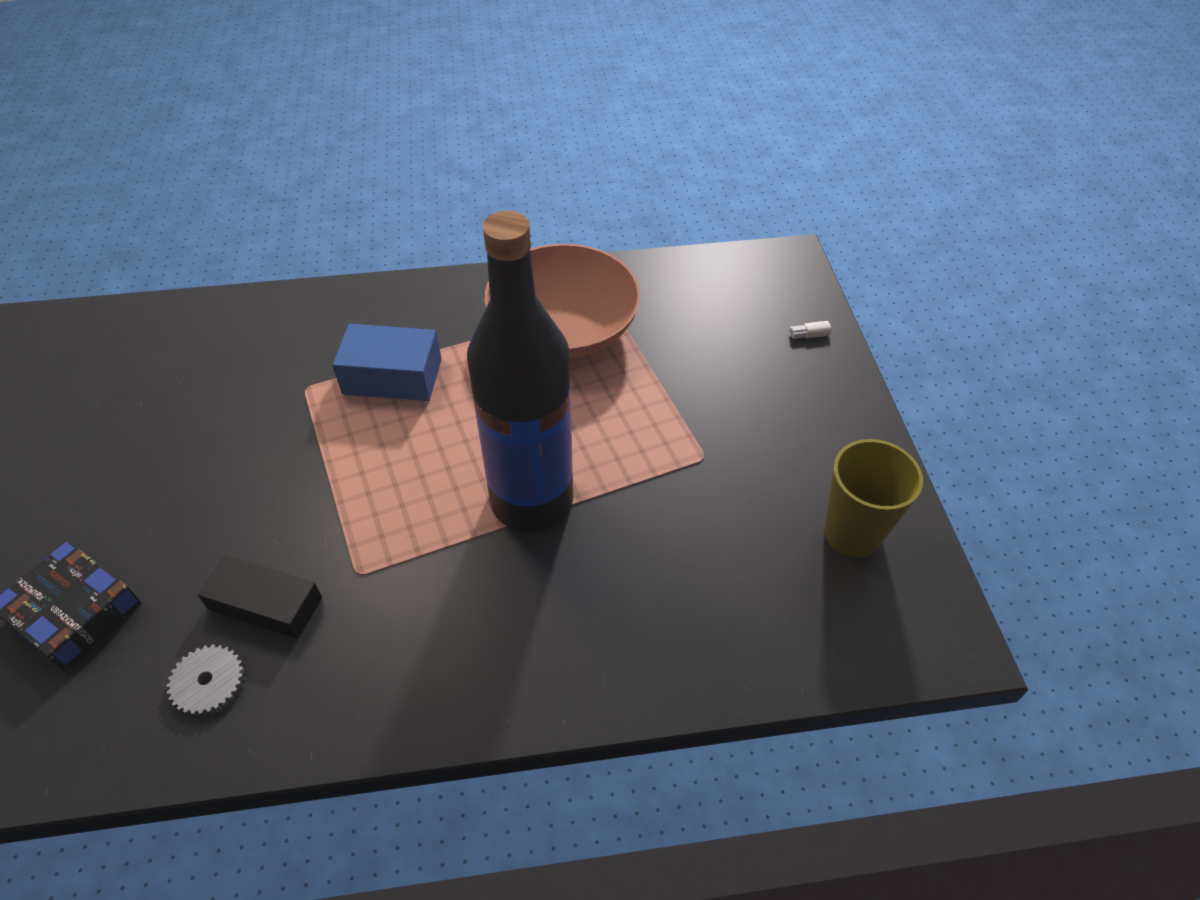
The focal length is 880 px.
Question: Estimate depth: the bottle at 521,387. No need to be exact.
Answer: About 63 centimetres from the camera.

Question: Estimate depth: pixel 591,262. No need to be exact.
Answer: About 95 centimetres from the camera.

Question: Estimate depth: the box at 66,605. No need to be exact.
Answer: About 69 centimetres from the camera.

